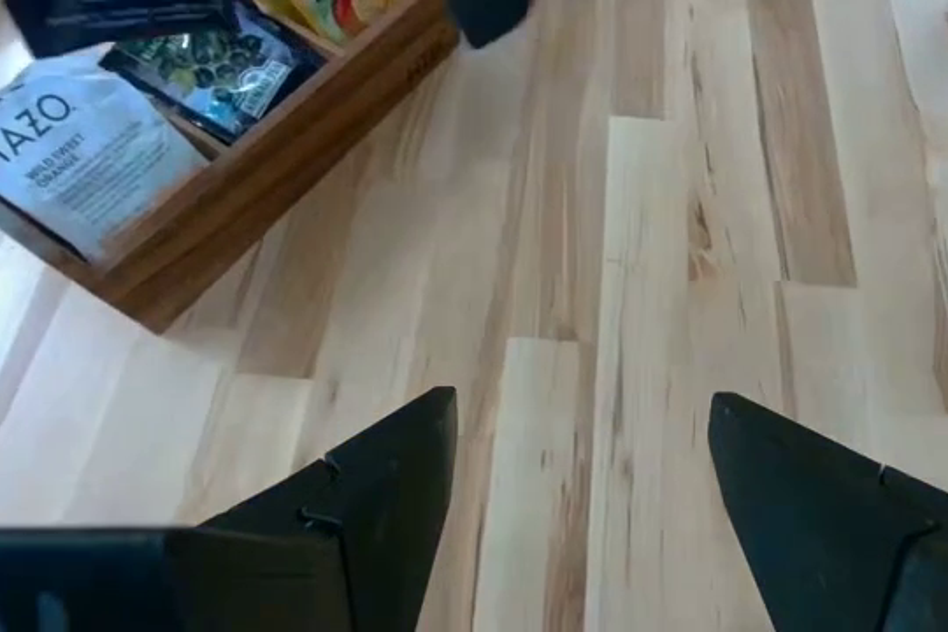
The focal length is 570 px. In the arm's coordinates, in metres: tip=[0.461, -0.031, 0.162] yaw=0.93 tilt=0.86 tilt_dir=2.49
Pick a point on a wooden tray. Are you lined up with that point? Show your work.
Wooden tray: at (260, 167)
Spot straight below the gripper: (564, 540)
Offset right in the image ≈ -0.147 m
Offset up in the image ≈ 0.162 m
Image right, in the arm's axes = (cos(yaw), sin(yaw)) = (cos(0.93), sin(0.93)) = (0.598, 0.802)
Image up, in the arm's axes = (-sin(yaw), cos(yaw)) = (-0.802, 0.598)
Move = offset right × image right + offset up × image up = -0.147 × (0.598, 0.802) + 0.162 × (-0.802, 0.598) = (-0.218, -0.021) m
Goal = tip + move = (0.461, -0.031) + (-0.218, -0.021) = (0.243, -0.052) m
Length of the move = √((-0.218)² + (-0.021)²) = 0.219 m
Lined up (within 0.02 m)? 0.219 ≥ 0.02, so no
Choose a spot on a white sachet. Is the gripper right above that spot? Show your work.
White sachet: at (76, 150)
Spot straight below the gripper: (564, 540)
Offset right in the image ≈ -0.201 m
Offset up in the image ≈ 0.136 m
Image right, in the arm's axes = (cos(yaw), sin(yaw)) = (cos(0.93), sin(0.93)) = (0.598, 0.802)
Image up, in the arm's axes = (-sin(yaw), cos(yaw)) = (-0.802, 0.598)
Move = offset right × image right + offset up × image up = -0.201 × (0.598, 0.802) + 0.136 × (-0.802, 0.598) = (-0.229, -0.080) m
Goal = tip + move = (0.461, -0.031) + (-0.229, -0.080) = (0.232, -0.111) m
Length of the move = √((-0.229)² + (-0.080)²) = 0.243 m
Lined up (within 0.02 m)? 0.243 ≥ 0.02, so no
